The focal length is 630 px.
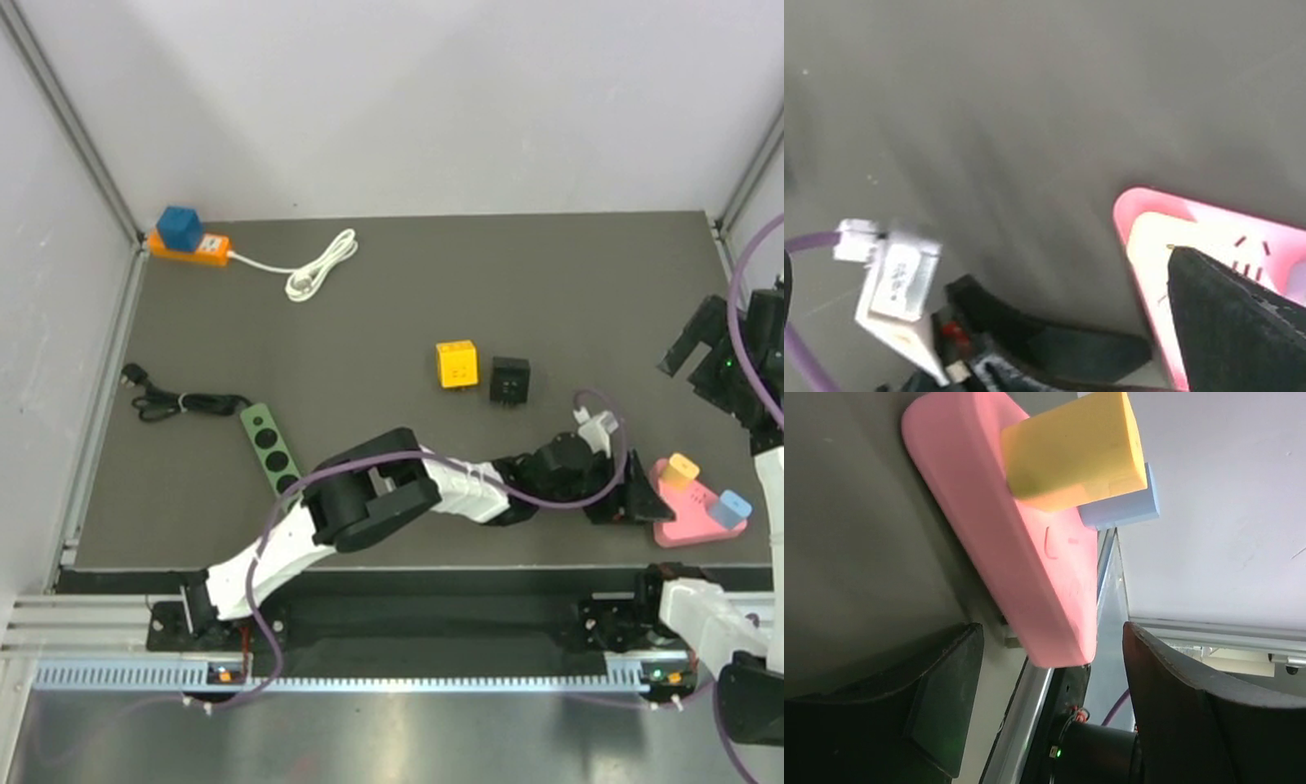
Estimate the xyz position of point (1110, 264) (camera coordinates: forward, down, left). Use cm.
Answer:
(39.3, 4.2, -4.0)

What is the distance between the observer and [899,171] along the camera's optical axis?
1.337 ft

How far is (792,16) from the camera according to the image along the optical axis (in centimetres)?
40.8

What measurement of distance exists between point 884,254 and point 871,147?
141 mm

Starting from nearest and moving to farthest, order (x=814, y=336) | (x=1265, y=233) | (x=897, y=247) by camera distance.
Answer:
(x=897, y=247) → (x=1265, y=233) → (x=814, y=336)

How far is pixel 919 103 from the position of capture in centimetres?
40.1

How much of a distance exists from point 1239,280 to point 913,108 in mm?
315

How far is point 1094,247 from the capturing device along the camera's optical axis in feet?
1.291

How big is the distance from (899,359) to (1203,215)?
0.723ft

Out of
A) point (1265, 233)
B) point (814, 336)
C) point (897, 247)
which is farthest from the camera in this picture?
point (814, 336)

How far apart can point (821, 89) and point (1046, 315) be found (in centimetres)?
21.1

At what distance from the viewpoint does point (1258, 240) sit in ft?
1.141

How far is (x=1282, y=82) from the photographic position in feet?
1.206

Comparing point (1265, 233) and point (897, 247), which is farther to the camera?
point (1265, 233)

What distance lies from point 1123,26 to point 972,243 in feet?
0.538

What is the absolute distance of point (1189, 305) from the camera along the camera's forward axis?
0.136 meters

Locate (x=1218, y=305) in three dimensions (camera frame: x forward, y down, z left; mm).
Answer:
(120, 20, -32)

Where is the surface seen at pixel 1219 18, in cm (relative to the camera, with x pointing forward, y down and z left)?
(36.9, -10.3, -10.1)

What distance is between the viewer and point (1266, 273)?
34.6 cm

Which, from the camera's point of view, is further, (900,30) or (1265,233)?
(900,30)

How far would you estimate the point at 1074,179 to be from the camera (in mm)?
391

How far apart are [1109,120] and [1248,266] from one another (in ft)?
0.377

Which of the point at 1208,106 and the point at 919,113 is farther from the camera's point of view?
the point at 919,113
